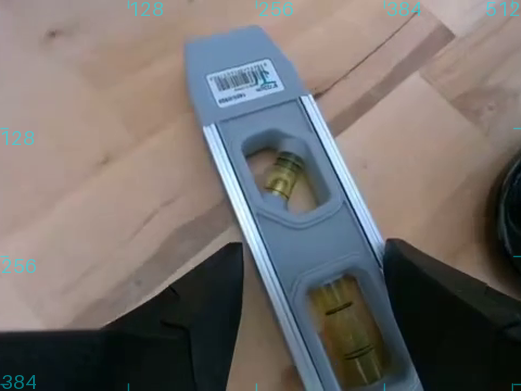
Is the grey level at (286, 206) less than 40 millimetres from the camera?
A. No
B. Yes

A

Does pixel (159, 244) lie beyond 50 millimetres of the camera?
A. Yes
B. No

A

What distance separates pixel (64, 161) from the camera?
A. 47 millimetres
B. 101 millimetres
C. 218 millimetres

B

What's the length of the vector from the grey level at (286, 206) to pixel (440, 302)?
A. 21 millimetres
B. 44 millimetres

B

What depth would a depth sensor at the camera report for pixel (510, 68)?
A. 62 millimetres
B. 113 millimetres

B

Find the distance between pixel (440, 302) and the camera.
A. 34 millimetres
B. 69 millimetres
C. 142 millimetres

B

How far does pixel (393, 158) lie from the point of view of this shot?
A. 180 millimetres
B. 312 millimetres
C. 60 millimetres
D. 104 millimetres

D

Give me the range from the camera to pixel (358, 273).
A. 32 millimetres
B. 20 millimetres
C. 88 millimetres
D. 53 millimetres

C

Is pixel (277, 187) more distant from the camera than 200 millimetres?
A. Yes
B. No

B

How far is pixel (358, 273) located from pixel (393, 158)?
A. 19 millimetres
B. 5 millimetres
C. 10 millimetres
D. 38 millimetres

D

